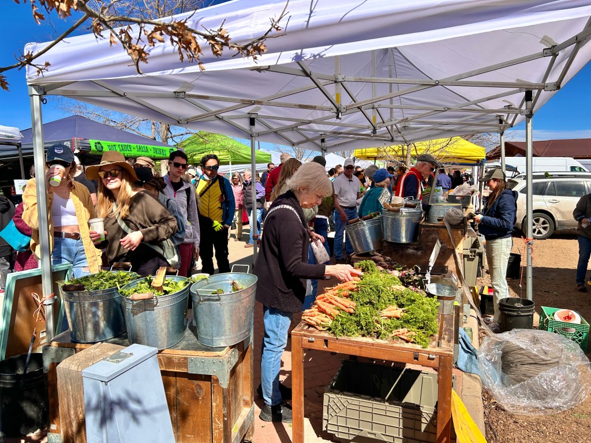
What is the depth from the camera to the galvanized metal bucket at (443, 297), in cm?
302.7
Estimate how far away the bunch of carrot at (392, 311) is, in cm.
258.0
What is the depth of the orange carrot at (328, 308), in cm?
265.8
